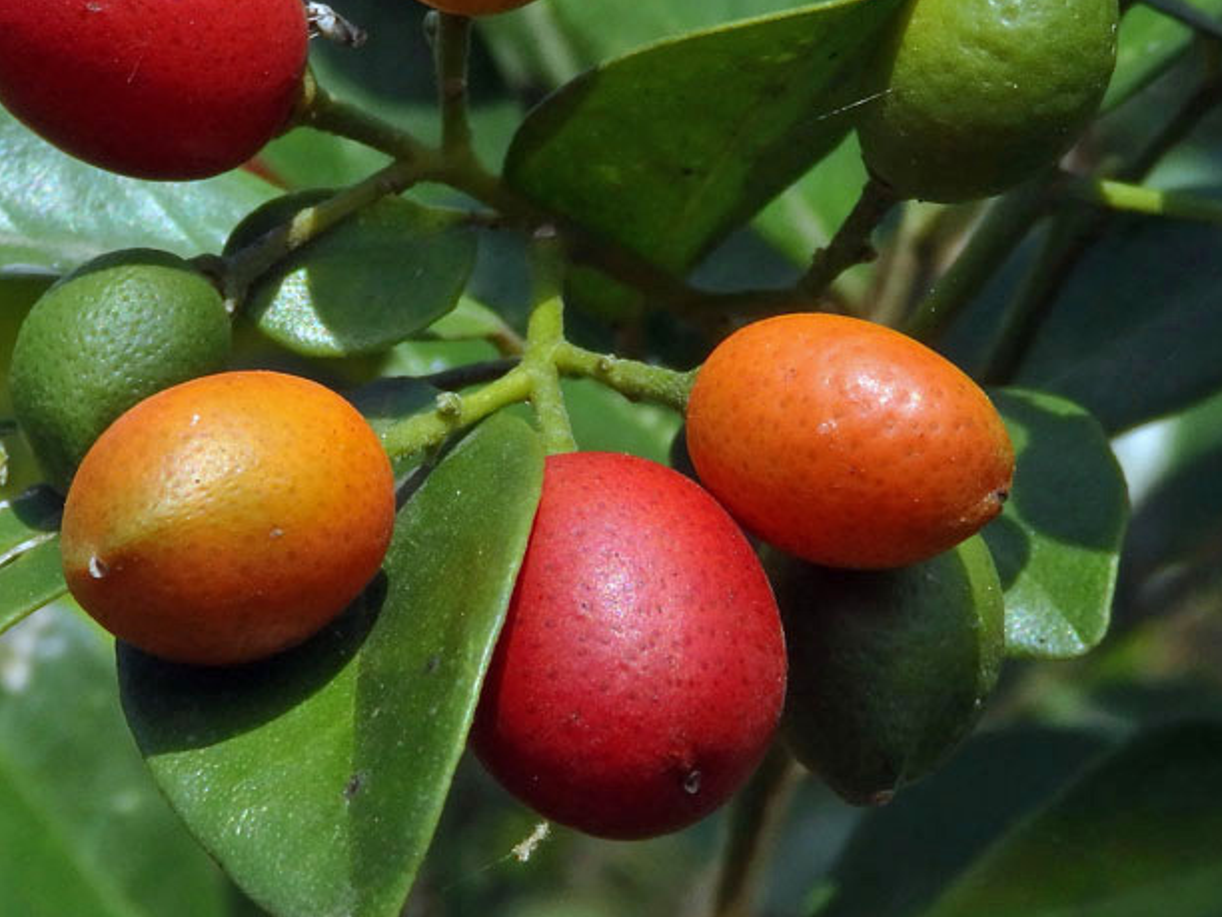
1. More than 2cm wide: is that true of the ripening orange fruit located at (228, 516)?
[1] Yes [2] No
2
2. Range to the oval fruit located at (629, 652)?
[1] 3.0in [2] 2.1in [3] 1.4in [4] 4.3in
4
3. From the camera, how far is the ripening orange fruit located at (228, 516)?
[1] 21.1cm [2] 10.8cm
2
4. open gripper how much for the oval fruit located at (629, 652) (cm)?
0.9cm
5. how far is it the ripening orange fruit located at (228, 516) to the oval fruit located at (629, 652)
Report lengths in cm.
1.4cm
